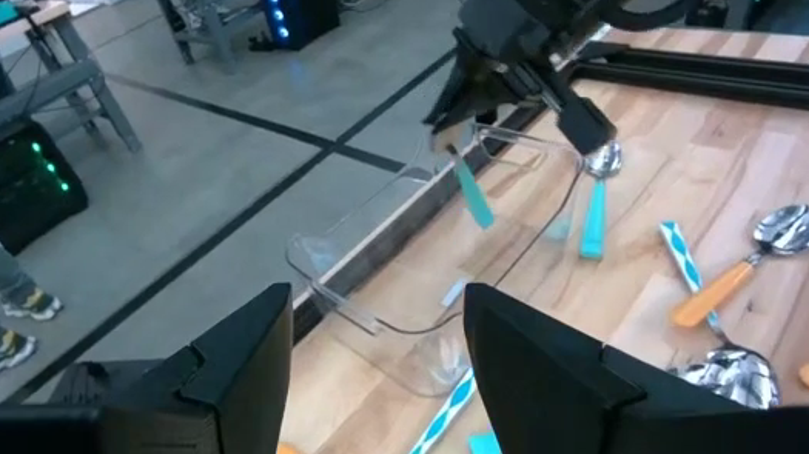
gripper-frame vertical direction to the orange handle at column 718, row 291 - down
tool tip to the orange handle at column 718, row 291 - 44 centimetres
